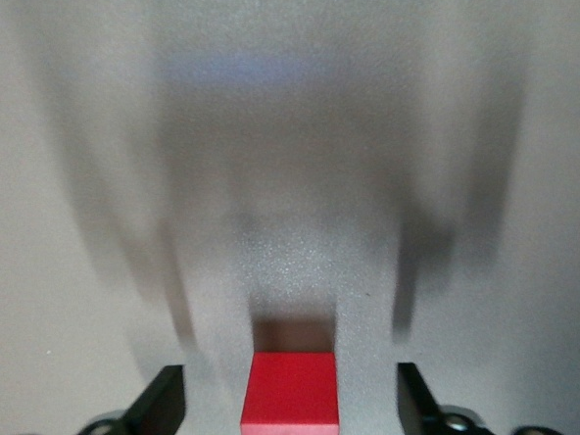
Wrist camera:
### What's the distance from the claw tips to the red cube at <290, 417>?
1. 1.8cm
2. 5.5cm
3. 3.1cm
3. 3.1cm

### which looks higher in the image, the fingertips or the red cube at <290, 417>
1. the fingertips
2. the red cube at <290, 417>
1. the fingertips

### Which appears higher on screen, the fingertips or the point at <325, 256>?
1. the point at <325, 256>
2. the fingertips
1. the point at <325, 256>

